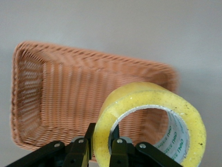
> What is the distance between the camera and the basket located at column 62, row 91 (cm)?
Looks like 34.4 centimetres.
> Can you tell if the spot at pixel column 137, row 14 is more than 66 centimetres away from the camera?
no
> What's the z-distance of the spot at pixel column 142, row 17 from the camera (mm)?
Estimated at 313 millimetres.
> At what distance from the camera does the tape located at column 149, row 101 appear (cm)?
Depth: 12.2 centimetres.
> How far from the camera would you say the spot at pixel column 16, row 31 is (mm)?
It's 327 millimetres away.
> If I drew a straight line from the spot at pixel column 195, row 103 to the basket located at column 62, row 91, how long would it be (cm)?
That's roughly 34.2 centimetres.
